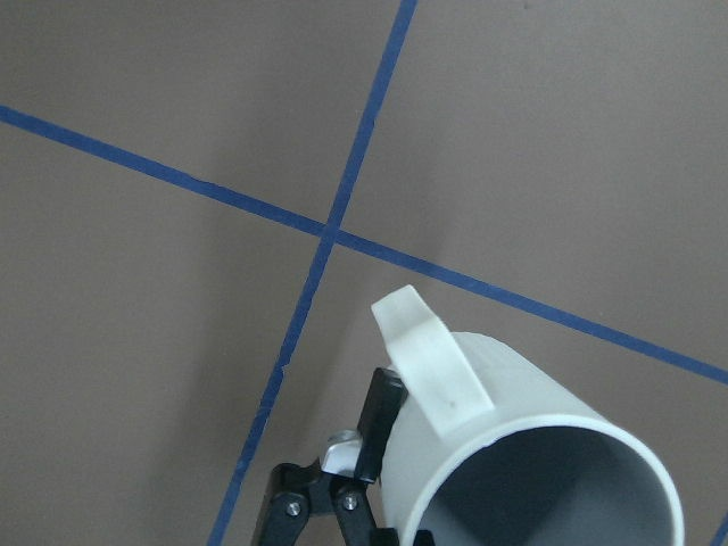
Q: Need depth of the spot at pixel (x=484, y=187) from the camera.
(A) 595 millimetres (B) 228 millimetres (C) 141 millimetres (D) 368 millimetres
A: (D) 368 millimetres
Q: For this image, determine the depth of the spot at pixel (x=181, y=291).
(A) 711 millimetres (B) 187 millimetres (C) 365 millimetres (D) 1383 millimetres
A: (C) 365 millimetres
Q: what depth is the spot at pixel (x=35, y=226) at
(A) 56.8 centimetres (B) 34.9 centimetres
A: (B) 34.9 centimetres
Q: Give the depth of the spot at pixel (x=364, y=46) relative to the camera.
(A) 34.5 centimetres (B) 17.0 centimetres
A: (A) 34.5 centimetres
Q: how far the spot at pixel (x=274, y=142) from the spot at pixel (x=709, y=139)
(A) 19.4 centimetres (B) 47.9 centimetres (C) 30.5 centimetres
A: (C) 30.5 centimetres
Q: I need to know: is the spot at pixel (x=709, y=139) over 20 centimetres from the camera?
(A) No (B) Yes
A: (B) Yes
